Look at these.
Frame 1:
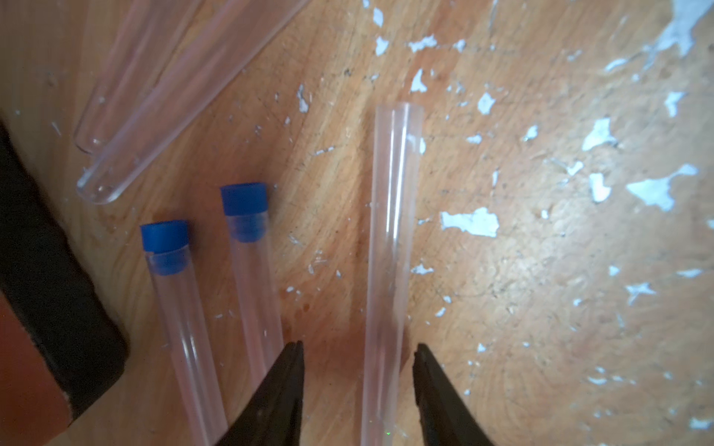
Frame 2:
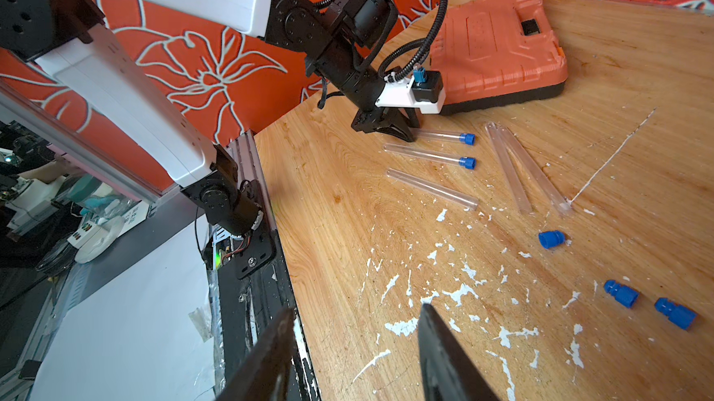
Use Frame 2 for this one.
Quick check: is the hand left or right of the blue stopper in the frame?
left
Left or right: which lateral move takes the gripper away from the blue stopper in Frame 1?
right
